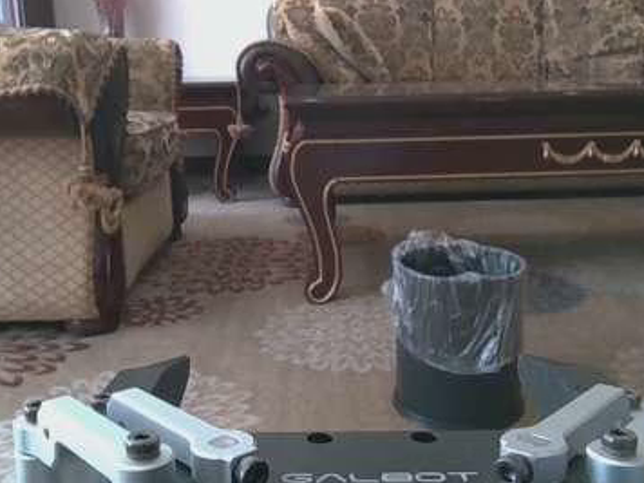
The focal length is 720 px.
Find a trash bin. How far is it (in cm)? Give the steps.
Location: (454, 288)
Edge pixels: (397, 329), (520, 332)
Span in the image = √((520 - 397)² + (332 - 329)²) = 123 px
Real span ≈ 19.5 cm
Depth = focal length × real span / span in the image = 720 × 19.5 / 123 = 114.1 cm
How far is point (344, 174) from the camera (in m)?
1.633
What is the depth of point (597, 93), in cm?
158.8
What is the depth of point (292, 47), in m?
2.785
